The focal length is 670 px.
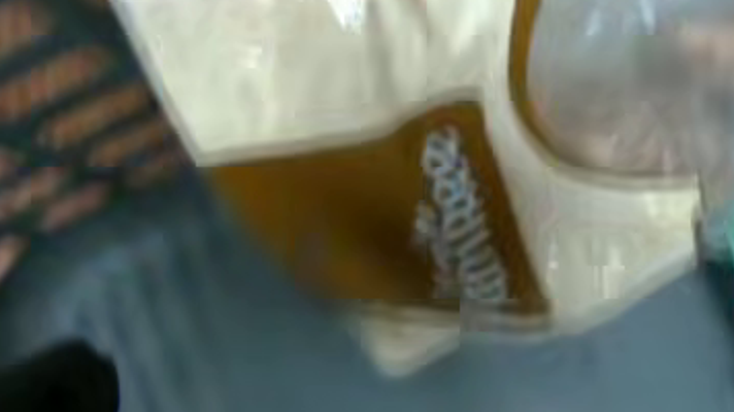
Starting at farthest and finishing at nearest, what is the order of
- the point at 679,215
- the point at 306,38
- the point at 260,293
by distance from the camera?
the point at 260,293
the point at 679,215
the point at 306,38

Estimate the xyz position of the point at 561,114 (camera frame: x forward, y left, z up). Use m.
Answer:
(0.148, -0.044, 0.021)

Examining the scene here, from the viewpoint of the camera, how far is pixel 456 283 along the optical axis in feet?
0.538

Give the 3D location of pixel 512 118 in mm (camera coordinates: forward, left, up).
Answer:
(143, -32, 19)

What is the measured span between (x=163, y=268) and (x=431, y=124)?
129 millimetres

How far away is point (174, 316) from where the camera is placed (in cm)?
23.2

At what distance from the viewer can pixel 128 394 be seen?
23.2 centimetres

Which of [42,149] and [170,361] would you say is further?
[170,361]

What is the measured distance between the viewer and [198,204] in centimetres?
23.0

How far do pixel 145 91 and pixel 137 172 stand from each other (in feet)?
0.161

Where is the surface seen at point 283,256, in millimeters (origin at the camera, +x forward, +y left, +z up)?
(170, 20, -12)

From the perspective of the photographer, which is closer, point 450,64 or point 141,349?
point 450,64

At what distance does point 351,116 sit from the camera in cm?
13.6

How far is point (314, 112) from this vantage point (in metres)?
0.136

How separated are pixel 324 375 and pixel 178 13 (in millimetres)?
136

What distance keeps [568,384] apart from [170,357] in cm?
13.0

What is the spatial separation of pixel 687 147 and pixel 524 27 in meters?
0.059

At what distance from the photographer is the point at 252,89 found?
0.135 meters

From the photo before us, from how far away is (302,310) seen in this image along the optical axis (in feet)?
0.746

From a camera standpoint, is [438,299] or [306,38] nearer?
[306,38]

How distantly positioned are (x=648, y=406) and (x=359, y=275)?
0.112 m

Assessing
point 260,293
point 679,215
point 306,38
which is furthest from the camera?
point 260,293

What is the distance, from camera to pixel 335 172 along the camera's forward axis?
0.482ft
